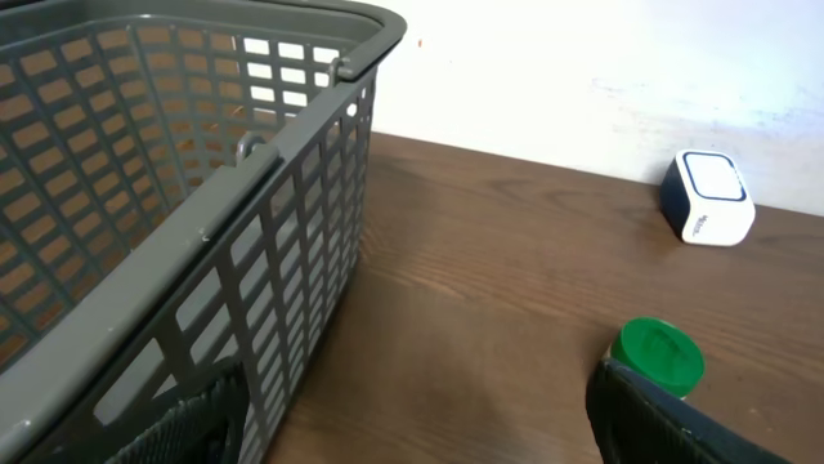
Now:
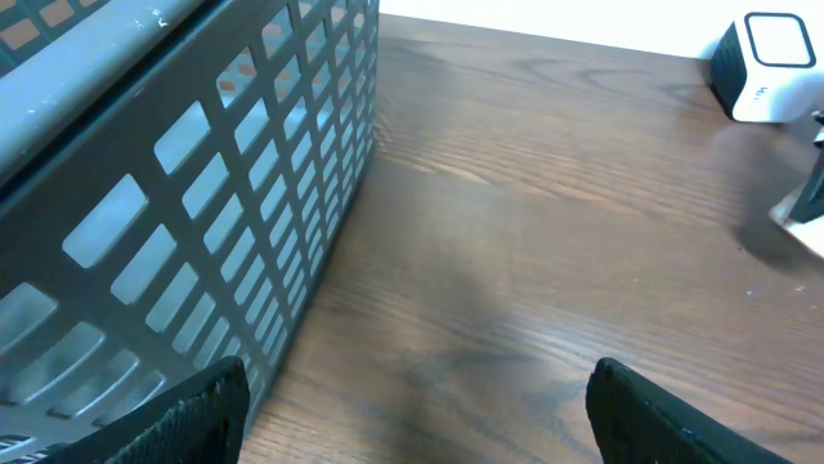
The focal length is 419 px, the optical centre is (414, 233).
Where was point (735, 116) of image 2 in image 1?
[685, 239]
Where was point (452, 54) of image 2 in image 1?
[433, 173]
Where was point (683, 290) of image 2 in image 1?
hidden
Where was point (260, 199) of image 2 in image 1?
[251, 335]
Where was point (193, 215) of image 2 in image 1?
[194, 364]
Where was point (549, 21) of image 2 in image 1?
[519, 146]
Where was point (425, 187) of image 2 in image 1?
[404, 300]
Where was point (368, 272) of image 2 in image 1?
[346, 386]
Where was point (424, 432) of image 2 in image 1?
out of view
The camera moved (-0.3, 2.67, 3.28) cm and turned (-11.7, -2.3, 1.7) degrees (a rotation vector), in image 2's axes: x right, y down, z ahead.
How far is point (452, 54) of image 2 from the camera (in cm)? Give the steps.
Match in image 1: (433, 173)
Lens distortion: small
Corrected for the turn = (433, 173) rotated by (11.7, 2.3, -1.7) degrees = (448, 81)
Parallax in y = 81 - 54 = 27 px
Pixels from centre = 81 - 233 = -152 px
Depth = (focal length × move down - pixels from centre × move ahead) / parallax = (419 × 2.67 - (-152) × 3.28) / 27 = (1118.73 - (-498.56)) / 27 = 1617.29 / 27 = 59.9 cm
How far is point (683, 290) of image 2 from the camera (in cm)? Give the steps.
Match in image 1: hidden, so can't triangulate
Depth ≈ 36.8 cm
